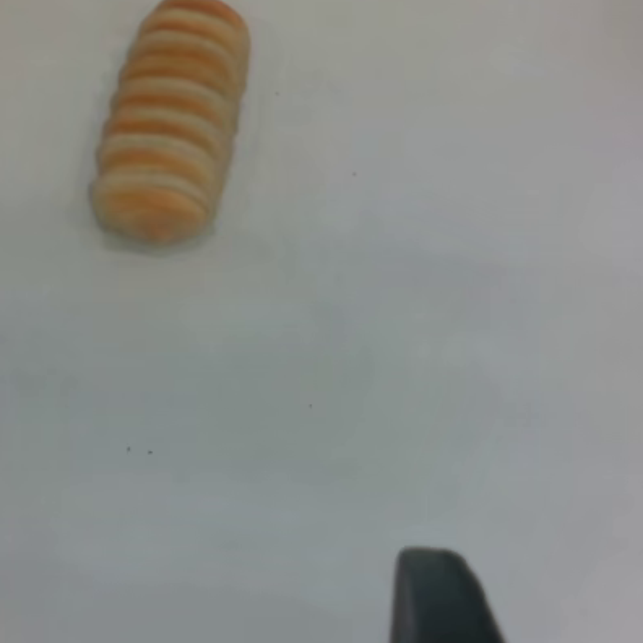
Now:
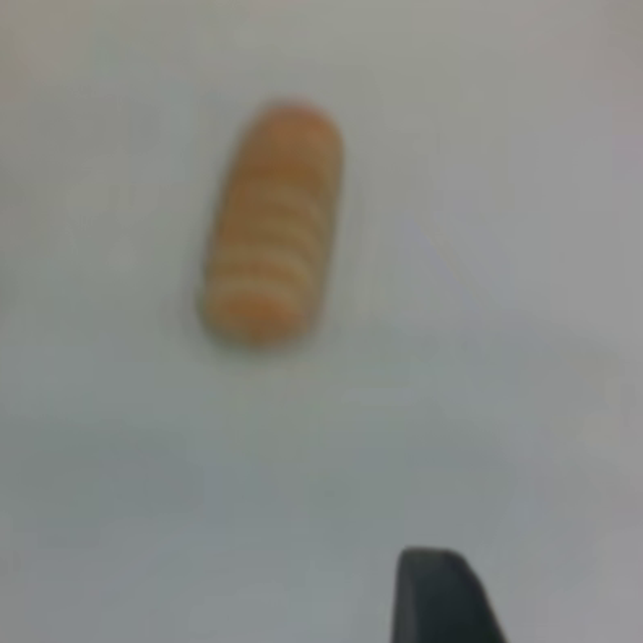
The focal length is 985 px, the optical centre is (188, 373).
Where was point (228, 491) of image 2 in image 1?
[117, 394]
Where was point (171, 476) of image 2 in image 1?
[58, 378]
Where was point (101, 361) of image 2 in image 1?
out of view
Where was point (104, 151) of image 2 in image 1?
out of view
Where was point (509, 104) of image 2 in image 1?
[420, 8]
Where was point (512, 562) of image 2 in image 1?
[398, 471]
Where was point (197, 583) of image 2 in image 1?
[81, 488]
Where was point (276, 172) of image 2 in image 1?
[179, 62]
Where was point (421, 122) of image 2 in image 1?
[331, 21]
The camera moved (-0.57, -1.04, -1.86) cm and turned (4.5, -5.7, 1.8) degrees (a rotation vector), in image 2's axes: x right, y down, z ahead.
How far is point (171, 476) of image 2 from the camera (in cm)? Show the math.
In image 1: (58, 378)
Lens distortion: small
With the camera's turn undone = (58, 378) rotated by (-4.5, 5.7, -1.8) degrees = (158, 458)
Disparity in y = 458 - 476 = -18 px
Pixels from centre = 458 - 373 = 85 px
Depth = (focal length * move down - pixels from centre * move ahead) / disparity = (985 * (-1.04) - 85 * (-1.86)) / (-18) = (-1024.4 - (-158.1)) / (-18) = -866.3 / (-18) = 48.1 cm
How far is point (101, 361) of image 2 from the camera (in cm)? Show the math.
In image 1: out of view, so can't triangulate
Estimated depth: about 51.4 cm
